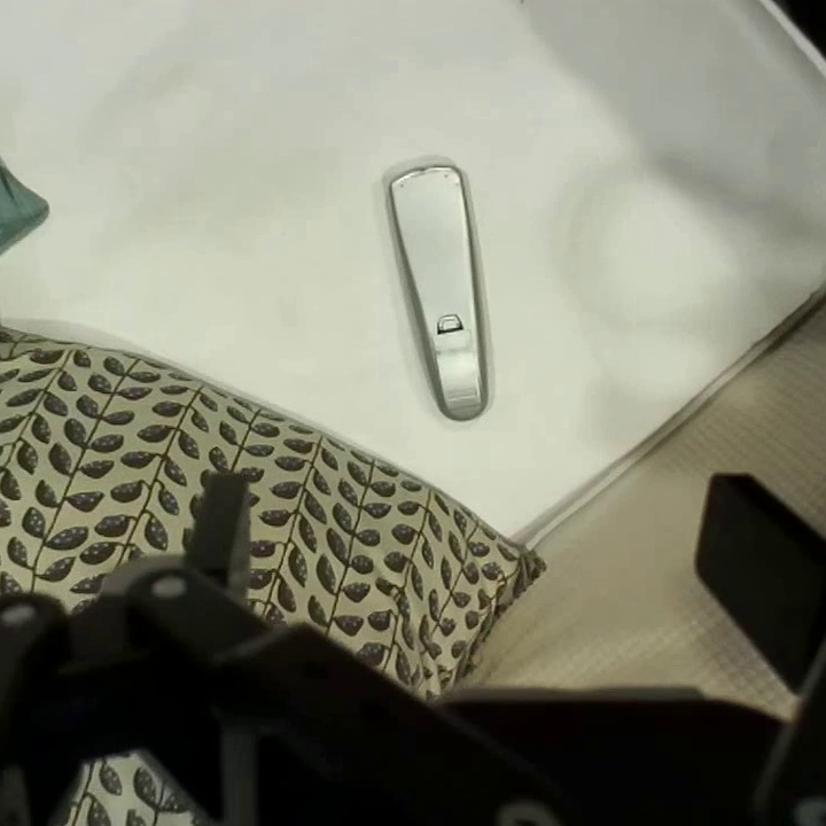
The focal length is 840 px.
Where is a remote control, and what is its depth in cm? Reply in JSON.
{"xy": [437, 274], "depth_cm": 54.1}
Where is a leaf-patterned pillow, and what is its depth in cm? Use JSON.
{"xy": [123, 495], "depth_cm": 49.3}
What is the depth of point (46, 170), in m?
0.548
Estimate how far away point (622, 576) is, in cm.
54.7
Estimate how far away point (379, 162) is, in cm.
52.6
